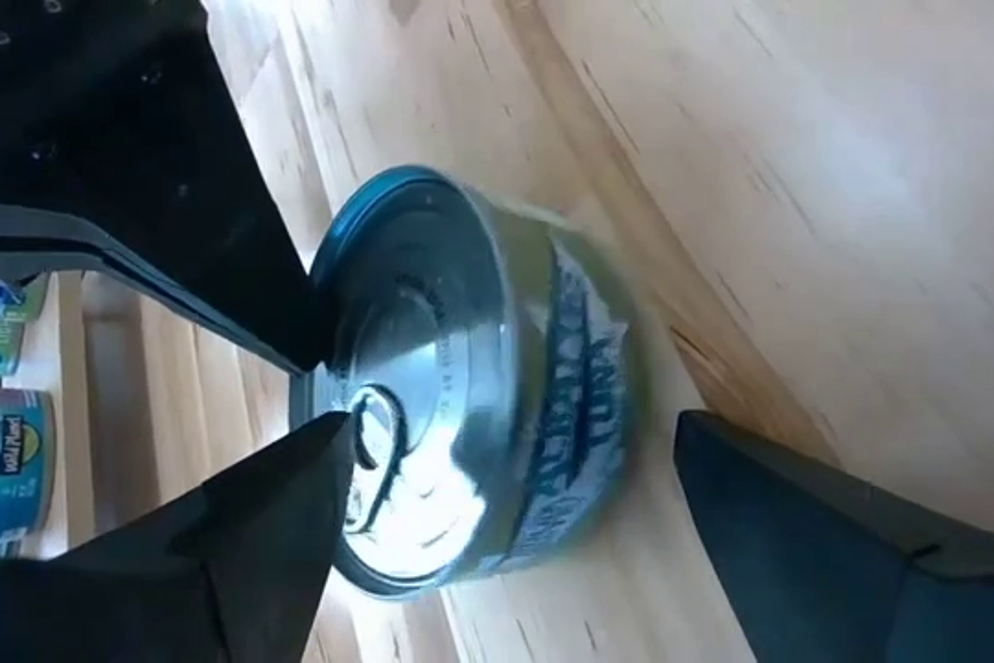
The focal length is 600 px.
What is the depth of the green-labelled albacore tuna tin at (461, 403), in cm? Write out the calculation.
True span ≈ 7.2 cm
Opposite edges: (435, 586), (490, 200)
Span in the image = sqrt((490 - 435)^2 + (586 - 200)^2) = 390 px
Distance = focal length * true span / span in the image = 600 * 7.2 / 390 = 11.1 cm
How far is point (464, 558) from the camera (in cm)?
10.6
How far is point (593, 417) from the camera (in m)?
0.11
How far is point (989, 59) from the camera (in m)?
0.08
